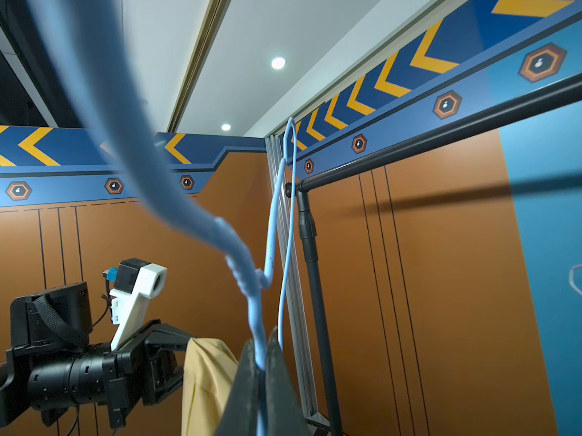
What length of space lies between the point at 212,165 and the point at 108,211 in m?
0.326

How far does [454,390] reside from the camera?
538 mm

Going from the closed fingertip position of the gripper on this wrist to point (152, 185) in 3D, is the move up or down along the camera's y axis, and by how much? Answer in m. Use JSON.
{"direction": "up", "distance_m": 0.054}

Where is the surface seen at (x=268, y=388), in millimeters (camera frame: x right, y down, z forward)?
(-7, 46, 72)

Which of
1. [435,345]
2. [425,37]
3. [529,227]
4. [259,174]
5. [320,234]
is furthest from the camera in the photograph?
[259,174]

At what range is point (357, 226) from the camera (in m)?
0.681

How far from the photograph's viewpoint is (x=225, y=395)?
0.205m

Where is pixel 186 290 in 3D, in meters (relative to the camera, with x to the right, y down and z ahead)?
(-0.317, 0.201, 0.701)

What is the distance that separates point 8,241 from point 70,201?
14.2 centimetres

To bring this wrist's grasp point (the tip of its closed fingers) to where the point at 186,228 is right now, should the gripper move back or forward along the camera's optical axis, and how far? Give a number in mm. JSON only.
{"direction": "back", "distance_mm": 46}

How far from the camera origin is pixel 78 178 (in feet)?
1.864

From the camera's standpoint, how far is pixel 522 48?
40.8 centimetres

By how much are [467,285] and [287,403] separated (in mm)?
546

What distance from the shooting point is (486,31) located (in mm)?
436

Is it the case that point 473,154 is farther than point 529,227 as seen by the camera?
Yes

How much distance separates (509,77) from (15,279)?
1.028 meters

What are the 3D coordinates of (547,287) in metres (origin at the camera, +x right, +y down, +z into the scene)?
(0.381, 0.097, 0.421)

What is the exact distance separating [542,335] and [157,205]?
0.589m

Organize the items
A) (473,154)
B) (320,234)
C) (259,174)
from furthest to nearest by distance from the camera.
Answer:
(259,174), (320,234), (473,154)

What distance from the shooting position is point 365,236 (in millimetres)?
666

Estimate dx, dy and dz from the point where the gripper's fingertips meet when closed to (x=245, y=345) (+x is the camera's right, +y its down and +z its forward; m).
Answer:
(-0.006, -0.006, -0.009)

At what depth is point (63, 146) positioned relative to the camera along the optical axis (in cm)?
55.3

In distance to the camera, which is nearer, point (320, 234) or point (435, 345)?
point (435, 345)

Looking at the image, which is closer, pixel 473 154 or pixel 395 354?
pixel 473 154

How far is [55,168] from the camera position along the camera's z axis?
1.775 feet

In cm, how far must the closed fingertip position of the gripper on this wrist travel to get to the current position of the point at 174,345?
22.0

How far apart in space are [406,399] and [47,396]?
27.19 inches
